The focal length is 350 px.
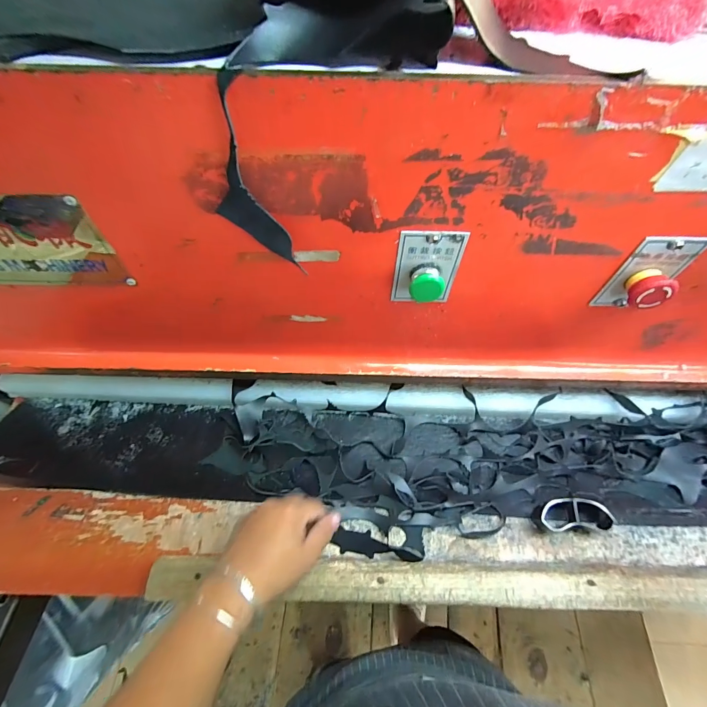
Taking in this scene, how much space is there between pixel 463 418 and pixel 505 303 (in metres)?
0.217

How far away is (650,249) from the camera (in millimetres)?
313

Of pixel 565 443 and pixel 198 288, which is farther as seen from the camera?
pixel 565 443

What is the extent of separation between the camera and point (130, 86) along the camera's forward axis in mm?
211

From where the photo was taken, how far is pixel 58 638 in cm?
55.9

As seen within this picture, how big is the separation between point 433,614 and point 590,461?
913 millimetres

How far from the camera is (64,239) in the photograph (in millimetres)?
313

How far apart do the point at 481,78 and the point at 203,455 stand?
0.508 meters

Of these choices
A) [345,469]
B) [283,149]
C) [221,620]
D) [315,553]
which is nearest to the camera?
[283,149]

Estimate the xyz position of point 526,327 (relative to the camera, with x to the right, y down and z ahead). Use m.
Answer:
(0.203, -0.030, 0.407)

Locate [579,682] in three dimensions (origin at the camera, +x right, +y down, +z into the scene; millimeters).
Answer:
(655, 952, 1002)

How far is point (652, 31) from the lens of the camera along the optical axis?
10.03 inches

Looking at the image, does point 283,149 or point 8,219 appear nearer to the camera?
point 283,149

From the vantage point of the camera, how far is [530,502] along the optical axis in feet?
1.484

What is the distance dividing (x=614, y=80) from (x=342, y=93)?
166 millimetres

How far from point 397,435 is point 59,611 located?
0.619 m

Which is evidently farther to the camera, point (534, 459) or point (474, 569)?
point (534, 459)

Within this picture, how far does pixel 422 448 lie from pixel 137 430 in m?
0.419

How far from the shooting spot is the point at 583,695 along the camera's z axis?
983 mm

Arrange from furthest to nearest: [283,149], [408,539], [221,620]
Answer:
[408,539] → [221,620] → [283,149]

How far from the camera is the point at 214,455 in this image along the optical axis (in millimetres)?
489

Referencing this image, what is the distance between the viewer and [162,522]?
430mm

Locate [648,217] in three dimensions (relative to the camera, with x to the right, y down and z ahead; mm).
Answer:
(245, -113, 288)
